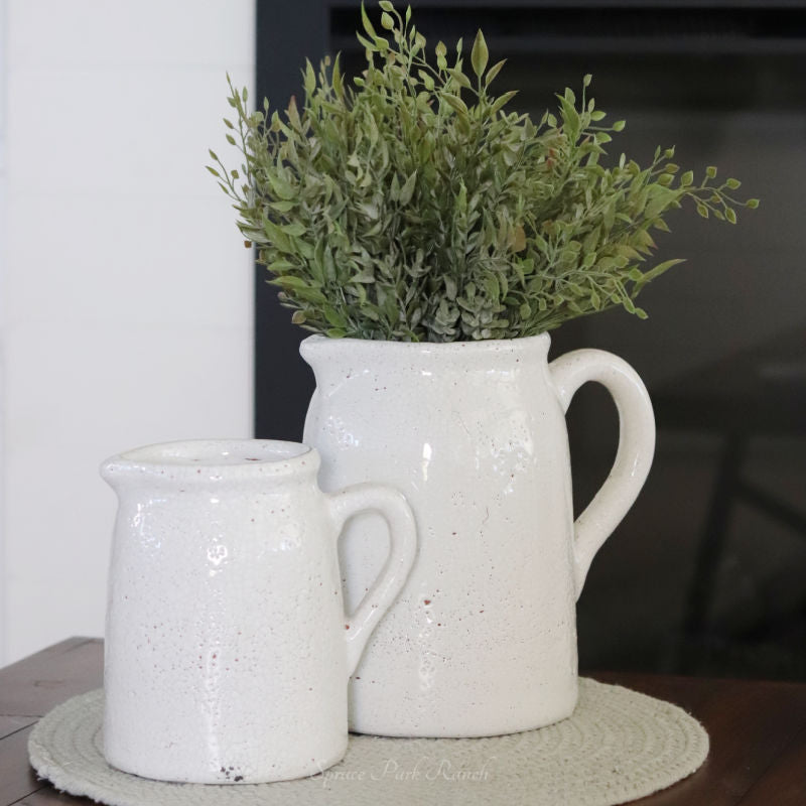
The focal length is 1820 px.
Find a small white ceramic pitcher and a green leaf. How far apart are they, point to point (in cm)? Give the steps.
Small white ceramic pitcher: pixel (234, 610), depth ≈ 102.3 cm
Green leaf: pixel (479, 54), depth ≈ 106.9 cm
Difference across the image ≈ 35.1 cm
Depth difference = 106.9 - 102.3 = 4.6 cm
Total distance = √(difference across the image² + depth difference²) = √(35.1² + 4.6²) = 35.4 cm
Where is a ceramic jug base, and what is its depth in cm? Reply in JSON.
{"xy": [464, 721], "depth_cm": 111.3}
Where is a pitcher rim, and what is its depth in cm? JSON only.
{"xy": [428, 346], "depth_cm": 109.9}
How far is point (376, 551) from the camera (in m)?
1.12
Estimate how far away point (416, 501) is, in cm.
110.2
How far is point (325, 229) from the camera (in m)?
1.08
